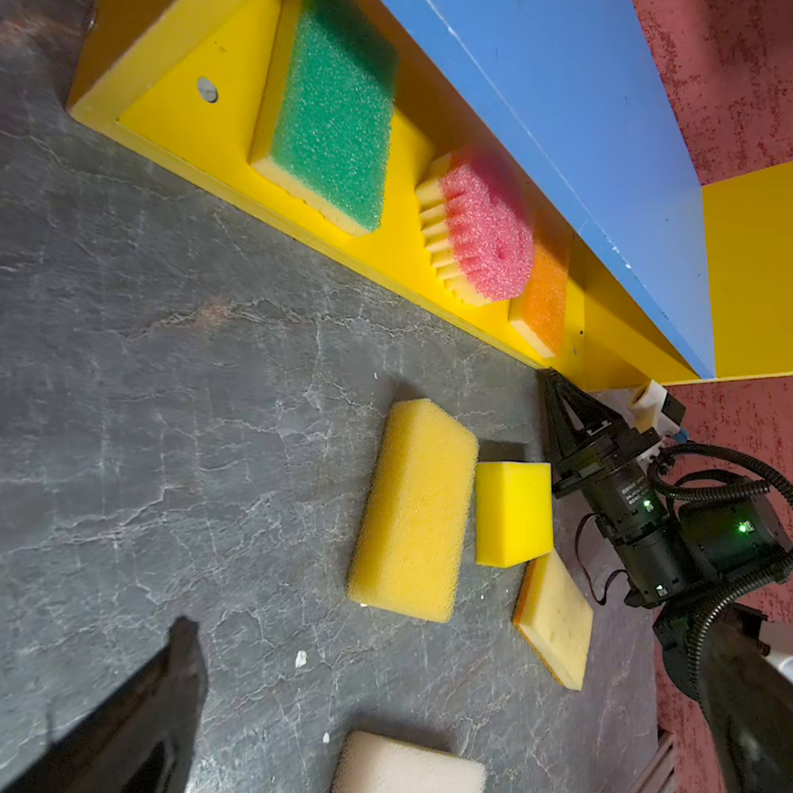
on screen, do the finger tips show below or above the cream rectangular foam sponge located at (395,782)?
In the shot, the finger tips are above the cream rectangular foam sponge located at (395,782).
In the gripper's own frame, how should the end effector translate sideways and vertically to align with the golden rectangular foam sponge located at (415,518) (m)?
To line the gripper up with the golden rectangular foam sponge located at (415,518) in its own frame, it should move 0.018 m to the left and 0.116 m down.
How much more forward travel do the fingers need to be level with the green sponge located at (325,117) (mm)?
The axial distance from the jaws to the green sponge located at (325,117) is 222 mm.
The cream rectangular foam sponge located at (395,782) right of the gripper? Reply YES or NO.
NO
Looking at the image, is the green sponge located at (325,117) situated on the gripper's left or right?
Horizontally, the green sponge located at (325,117) is offset from the gripper to the left.
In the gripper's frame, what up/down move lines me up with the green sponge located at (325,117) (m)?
The up/down offset of the green sponge located at (325,117) from the tool axis, in gripper coordinates, is 0.078 m up.
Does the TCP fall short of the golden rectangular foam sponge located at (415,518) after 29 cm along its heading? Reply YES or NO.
NO
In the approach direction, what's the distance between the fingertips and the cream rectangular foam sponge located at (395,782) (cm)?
Along the gripper's pointing direction, the cream rectangular foam sponge located at (395,782) lies ahead of the fingertips by 8.3 cm.
